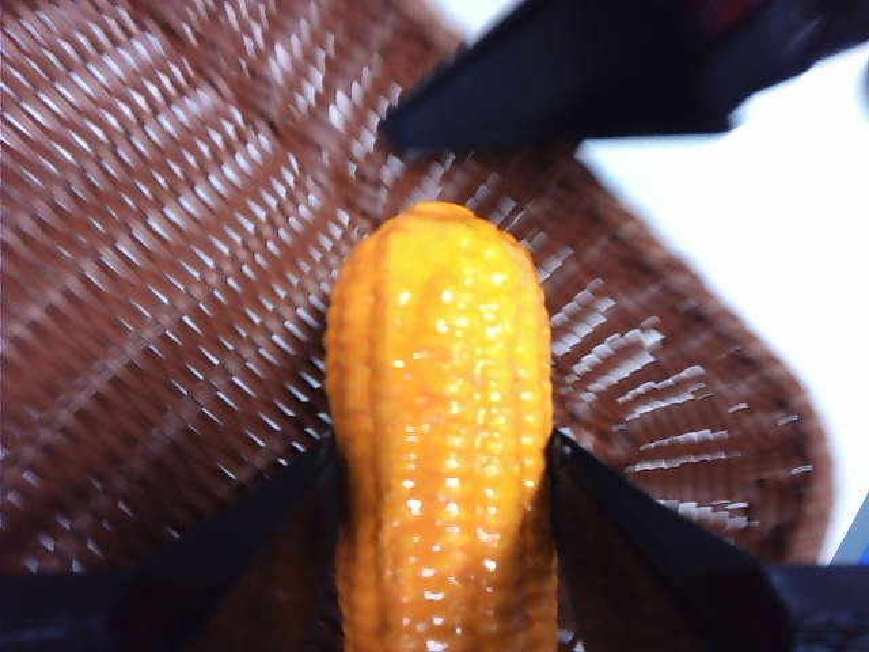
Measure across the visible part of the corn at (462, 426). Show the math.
True size: about 4.4 cm
Opposite edges: (336, 431), (553, 424)
Apparent size = sqrt((553 - 336)^2 + (431 - 424)^2) = 217 px
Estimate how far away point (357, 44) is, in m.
0.197
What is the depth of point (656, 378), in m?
0.211
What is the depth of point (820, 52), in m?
0.131
